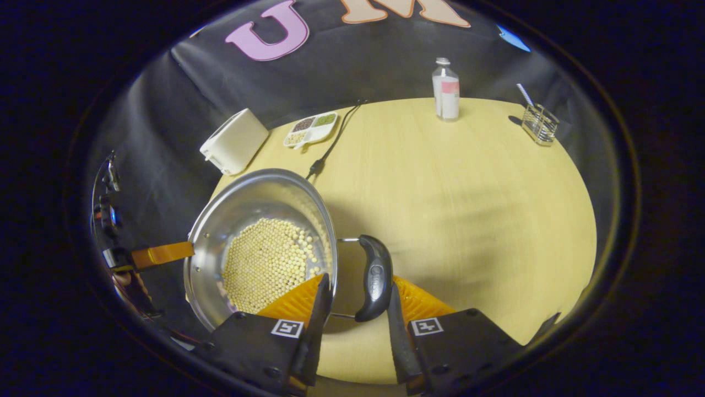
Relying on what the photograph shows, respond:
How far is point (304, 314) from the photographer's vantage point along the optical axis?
3.16 inches

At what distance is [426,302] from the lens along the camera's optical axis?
0.088m

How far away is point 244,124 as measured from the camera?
403mm

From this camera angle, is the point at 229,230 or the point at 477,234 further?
the point at 229,230

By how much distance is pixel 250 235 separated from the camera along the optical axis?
0.252 m

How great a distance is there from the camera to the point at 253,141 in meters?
0.458

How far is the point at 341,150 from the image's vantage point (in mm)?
386

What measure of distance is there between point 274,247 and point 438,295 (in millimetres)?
236

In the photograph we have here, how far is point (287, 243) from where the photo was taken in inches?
9.03

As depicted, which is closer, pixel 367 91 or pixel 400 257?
pixel 400 257

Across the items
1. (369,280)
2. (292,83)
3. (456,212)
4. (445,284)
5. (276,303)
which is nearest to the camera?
(276,303)

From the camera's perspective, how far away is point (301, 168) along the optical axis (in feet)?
1.284

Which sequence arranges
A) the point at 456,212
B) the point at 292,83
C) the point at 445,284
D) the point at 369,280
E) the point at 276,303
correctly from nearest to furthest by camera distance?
the point at 276,303, the point at 369,280, the point at 445,284, the point at 456,212, the point at 292,83

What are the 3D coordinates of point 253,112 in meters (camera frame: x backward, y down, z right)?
(-0.578, -0.443, -0.433)

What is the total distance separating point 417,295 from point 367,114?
0.507m

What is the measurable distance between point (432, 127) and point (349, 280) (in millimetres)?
393

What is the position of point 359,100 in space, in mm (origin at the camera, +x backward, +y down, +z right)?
(-538, -416, 21)

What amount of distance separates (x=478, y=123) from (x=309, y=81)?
21.73 inches

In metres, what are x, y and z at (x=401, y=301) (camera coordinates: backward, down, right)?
(-0.093, 0.071, 0.030)

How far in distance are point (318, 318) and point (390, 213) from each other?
0.683ft

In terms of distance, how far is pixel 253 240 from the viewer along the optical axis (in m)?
0.247

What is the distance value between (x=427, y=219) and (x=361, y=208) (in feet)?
0.347

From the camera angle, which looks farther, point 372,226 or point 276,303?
point 372,226
